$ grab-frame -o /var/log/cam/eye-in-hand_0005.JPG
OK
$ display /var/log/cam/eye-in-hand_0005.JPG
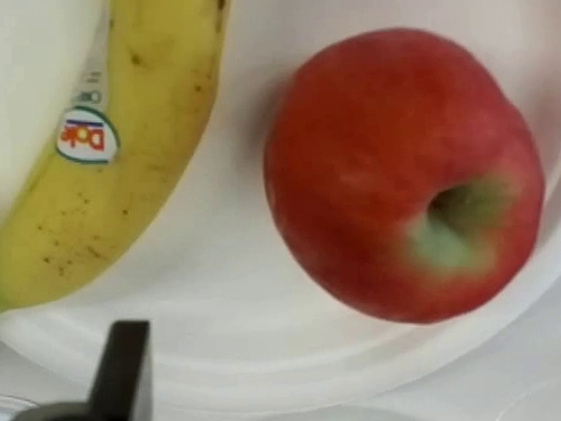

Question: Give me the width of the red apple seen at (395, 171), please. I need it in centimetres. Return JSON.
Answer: {"answer_cm": 6.4}

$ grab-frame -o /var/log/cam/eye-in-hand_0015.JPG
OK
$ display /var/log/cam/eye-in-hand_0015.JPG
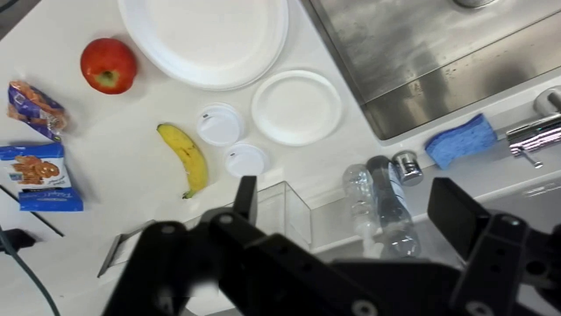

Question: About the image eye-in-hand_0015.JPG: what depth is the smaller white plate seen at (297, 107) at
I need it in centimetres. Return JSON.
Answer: {"answer_cm": 53.8}

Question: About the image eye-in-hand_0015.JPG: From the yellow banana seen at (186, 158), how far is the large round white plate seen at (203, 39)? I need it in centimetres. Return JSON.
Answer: {"answer_cm": 22.1}

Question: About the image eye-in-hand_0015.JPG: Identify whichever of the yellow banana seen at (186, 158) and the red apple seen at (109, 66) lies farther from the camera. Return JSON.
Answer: {"answer": "yellow banana"}

